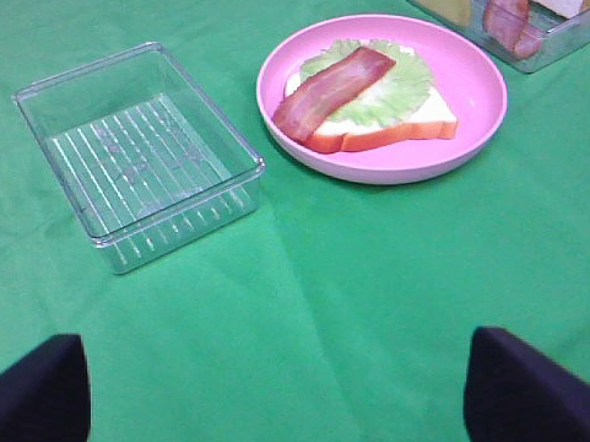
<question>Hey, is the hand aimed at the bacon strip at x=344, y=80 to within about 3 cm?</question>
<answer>no</answer>
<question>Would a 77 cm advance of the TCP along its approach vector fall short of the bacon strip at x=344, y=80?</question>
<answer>no</answer>
